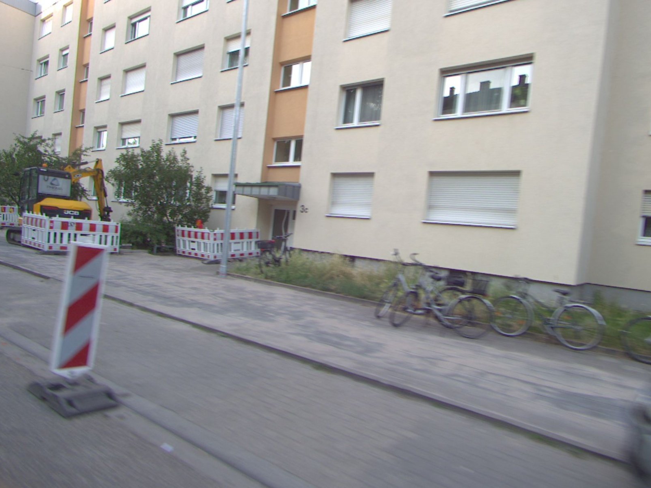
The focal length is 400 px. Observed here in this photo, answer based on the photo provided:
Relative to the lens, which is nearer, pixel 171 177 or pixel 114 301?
pixel 114 301

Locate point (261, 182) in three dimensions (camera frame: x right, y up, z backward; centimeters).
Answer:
(-242, 225, -1546)

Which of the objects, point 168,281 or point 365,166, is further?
point 365,166

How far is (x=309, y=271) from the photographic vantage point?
10667 mm

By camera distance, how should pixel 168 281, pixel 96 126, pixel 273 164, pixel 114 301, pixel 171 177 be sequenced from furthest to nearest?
pixel 96 126, pixel 273 164, pixel 171 177, pixel 168 281, pixel 114 301

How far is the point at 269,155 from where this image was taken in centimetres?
1563

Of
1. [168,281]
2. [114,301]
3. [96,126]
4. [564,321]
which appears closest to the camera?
[564,321]

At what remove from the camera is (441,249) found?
1077 centimetres

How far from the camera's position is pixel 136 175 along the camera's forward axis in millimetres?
14813

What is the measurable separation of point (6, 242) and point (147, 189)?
18.3 ft

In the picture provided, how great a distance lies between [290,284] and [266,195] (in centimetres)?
444

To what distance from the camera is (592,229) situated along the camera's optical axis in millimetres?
10409

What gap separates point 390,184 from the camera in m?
11.8

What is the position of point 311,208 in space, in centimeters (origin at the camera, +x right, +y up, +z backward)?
(-47, 115, -1376)

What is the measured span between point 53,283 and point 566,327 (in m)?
9.64

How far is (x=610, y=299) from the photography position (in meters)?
10.3

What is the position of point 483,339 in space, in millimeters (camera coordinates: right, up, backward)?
(2648, -1539, -6499)

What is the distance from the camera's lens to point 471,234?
1025cm

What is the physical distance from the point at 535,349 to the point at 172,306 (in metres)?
6.09

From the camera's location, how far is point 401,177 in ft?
38.2

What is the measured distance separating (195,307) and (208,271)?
5.26 m

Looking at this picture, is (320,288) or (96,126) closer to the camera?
(320,288)

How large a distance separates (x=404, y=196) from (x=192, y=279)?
6.16 metres
